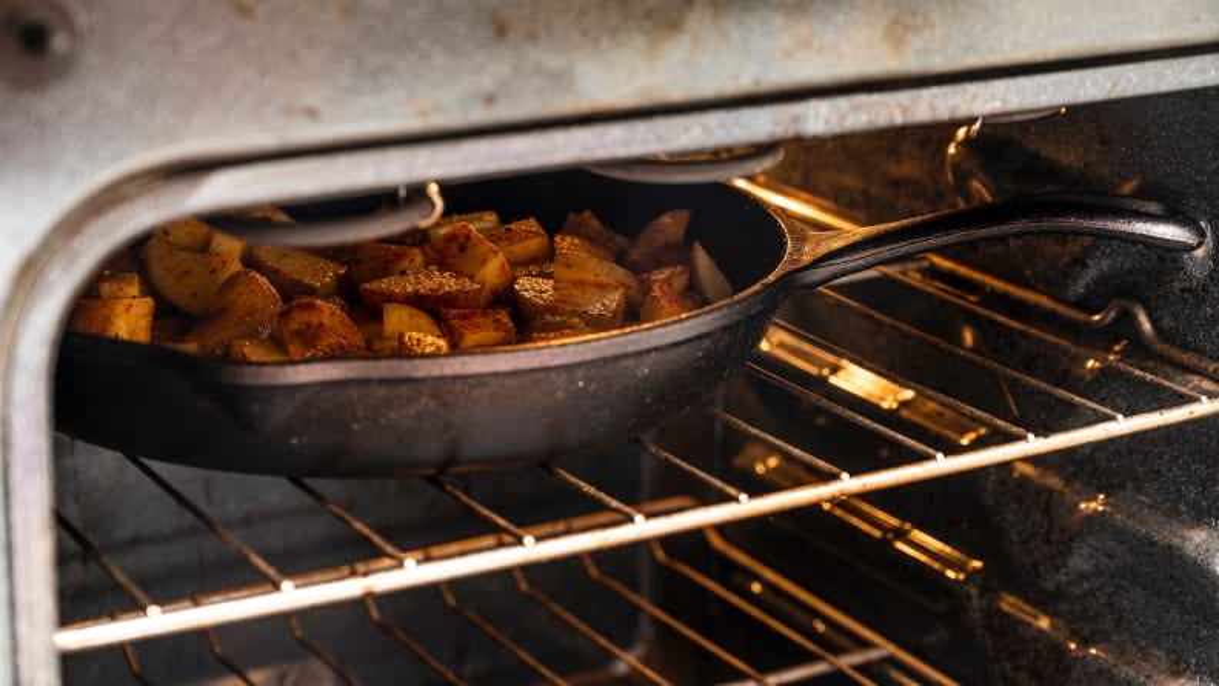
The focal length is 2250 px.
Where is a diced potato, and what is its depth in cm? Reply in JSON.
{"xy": [424, 289], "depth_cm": 76.3}
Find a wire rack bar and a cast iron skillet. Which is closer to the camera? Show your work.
Wire rack bar: at (968, 356), depth ≈ 86.8 cm
Cast iron skillet: at (525, 380), depth ≈ 67.5 cm
Comparison: 67.5 < 86.8
Closer: cast iron skillet
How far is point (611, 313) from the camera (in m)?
0.772
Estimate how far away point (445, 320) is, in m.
0.755
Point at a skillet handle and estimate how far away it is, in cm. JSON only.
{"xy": [993, 225], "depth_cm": 74.0}
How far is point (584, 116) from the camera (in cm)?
62.0
